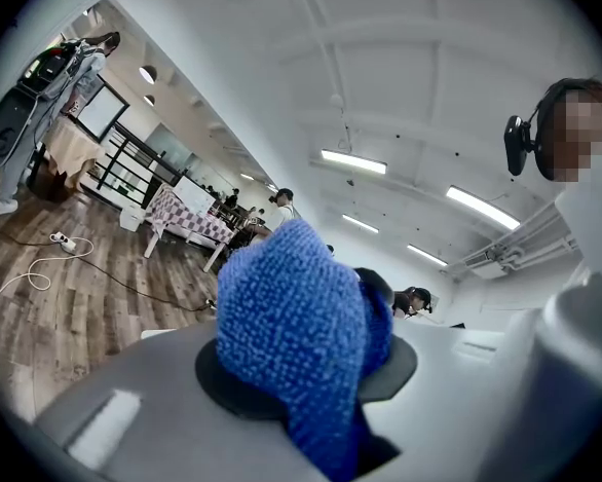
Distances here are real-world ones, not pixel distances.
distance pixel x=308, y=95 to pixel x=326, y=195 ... 12.0 feet
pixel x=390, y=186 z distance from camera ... 10.6 feet
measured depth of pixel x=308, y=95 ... 7.9 feet
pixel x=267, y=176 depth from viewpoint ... 11.6 feet
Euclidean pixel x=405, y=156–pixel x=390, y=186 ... 2.8 feet
